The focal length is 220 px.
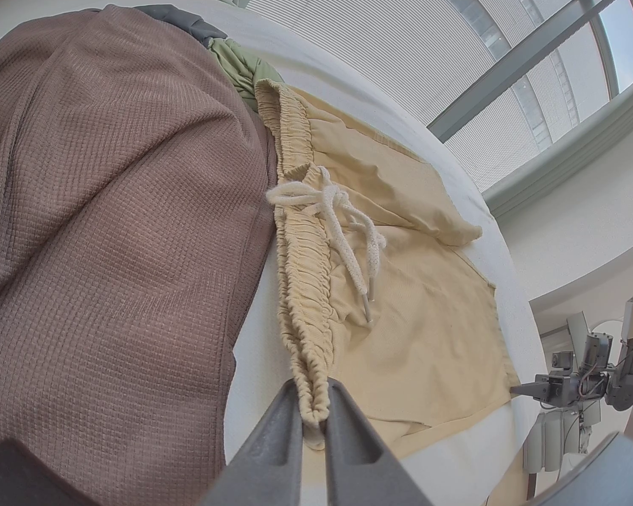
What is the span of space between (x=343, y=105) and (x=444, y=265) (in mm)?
349

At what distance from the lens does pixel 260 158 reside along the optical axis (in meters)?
0.158

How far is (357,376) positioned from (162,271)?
130 mm

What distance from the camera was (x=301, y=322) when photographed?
0.315 feet

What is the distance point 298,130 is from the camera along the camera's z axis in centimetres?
17.6

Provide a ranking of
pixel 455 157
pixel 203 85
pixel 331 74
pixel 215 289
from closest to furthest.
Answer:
pixel 215 289
pixel 203 85
pixel 331 74
pixel 455 157

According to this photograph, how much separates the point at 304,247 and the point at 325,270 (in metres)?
0.017

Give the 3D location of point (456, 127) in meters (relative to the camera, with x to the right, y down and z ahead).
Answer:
(0.886, -0.801, 1.155)

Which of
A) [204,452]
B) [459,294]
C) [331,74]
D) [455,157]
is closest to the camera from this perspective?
[204,452]

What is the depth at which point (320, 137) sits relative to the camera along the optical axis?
181 mm

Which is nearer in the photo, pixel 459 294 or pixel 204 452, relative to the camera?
pixel 204 452

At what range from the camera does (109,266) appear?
7.1 centimetres

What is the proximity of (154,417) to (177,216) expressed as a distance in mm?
92

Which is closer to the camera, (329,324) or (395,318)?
(329,324)

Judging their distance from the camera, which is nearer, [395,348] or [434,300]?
[395,348]

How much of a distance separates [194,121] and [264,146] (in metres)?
0.073

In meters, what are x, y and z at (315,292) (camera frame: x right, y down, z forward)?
(0.000, 0.021, 0.113)

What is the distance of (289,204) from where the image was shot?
138mm

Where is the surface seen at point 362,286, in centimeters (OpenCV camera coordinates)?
(2.8, 2.0, 12.9)

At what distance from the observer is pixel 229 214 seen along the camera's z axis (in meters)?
0.129

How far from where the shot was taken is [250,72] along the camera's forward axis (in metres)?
0.204

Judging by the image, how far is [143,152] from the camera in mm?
87

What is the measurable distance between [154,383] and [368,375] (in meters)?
0.126
